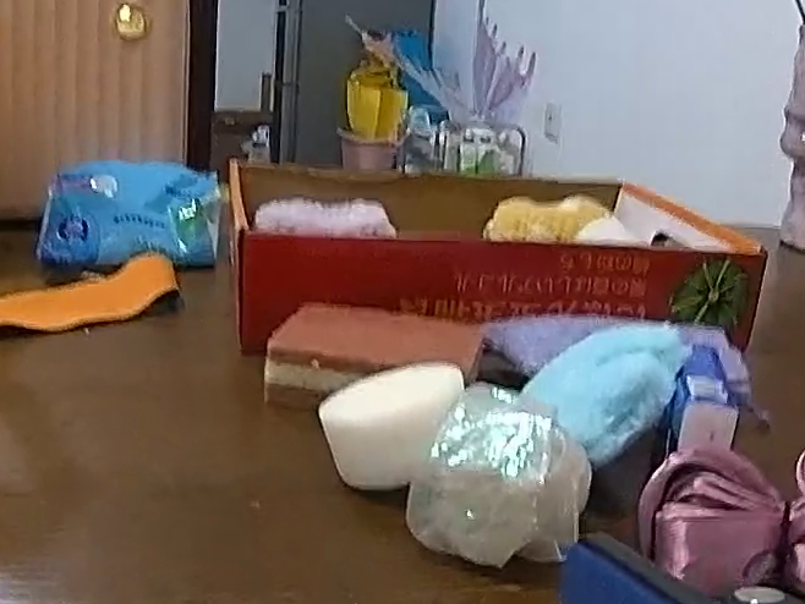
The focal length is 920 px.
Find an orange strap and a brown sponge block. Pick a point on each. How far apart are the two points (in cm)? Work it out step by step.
Orange strap: pixel (4, 318), depth ≈ 53.2 cm
Brown sponge block: pixel (371, 349), depth ≈ 43.5 cm
Offset in the image plane ≈ 21.0 cm
Depth offset = 53.2 − 43.5 = 9.7 cm
Distance = √(offset in the image plane² + depth offset²) = √(21.0² + 9.7²) = 23.1 cm
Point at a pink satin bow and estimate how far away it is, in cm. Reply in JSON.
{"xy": [797, 515], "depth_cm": 27.9}
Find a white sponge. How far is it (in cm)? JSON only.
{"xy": [389, 422], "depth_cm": 35.7}
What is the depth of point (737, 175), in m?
1.37
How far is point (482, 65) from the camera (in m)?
2.68
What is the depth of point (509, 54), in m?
2.44
